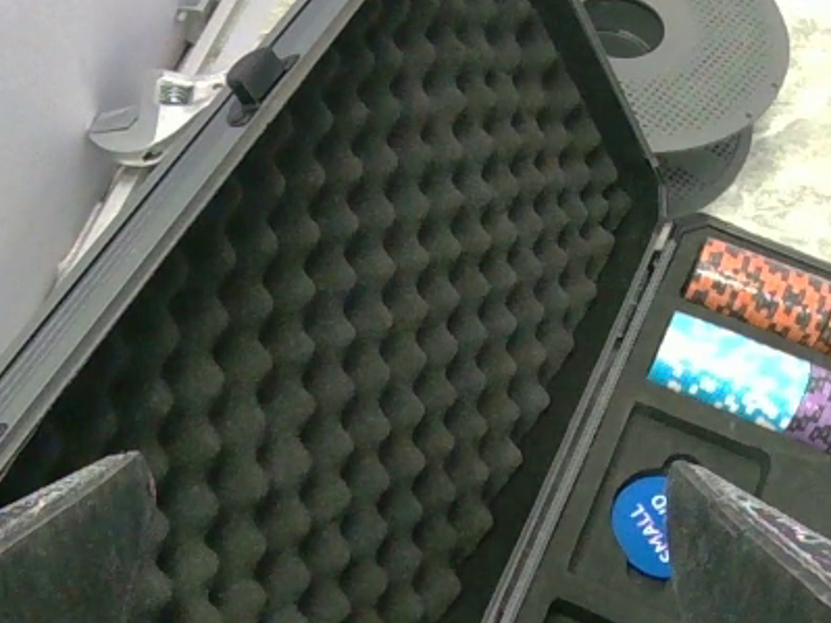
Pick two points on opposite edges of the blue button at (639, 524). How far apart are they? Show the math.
Real span ~ 4.4 cm
Edges: (637, 478), (642, 572)
Span in the image = sqrt((642 - 637)**2 + (572 - 478)**2) = 94 px
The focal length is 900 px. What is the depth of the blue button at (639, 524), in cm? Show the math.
Distance = focal length * real span / span in the image = 900 * 4.4 / 94 = 42.1 cm
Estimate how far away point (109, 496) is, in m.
0.131
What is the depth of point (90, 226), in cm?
56.2
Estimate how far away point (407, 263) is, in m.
0.359
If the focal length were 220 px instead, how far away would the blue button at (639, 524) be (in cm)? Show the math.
Distance = focal length * real span / span in the image = 220 * 4.4 / 94 = 10.3 cm
